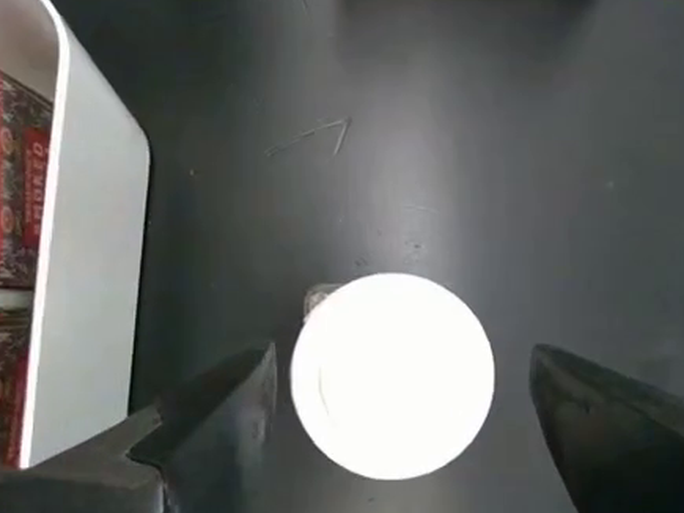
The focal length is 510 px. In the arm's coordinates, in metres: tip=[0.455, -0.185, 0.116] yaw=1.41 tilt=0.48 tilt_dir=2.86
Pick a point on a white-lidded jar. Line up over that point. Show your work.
White-lidded jar: at (390, 375)
Spot straight below the gripper: (402, 360)
Offset right in the image ≈ -0.002 m
Offset up in the image ≈ -0.003 m
Image right, in the arm's axes = (cos(yaw), sin(yaw)) = (cos(1.41), sin(1.41)) = (0.160, 0.987)
Image up, in the arm's axes = (-sin(yaw), cos(yaw)) = (-0.987, 0.160)
Move = offset right × image right + offset up × image up = -0.002 × (0.160, 0.987) + (-0.003) × (-0.987, 0.160) = (0.003, -0.002) m
New position = tip + move = (0.455, -0.185) + (0.003, -0.002) = (0.458, -0.187) m
Length of the move = √(0.003² + (-0.002)²) = 0.004 m
Lined up before moving (within 0.02 m)? 0.004 < 0.02, so yes
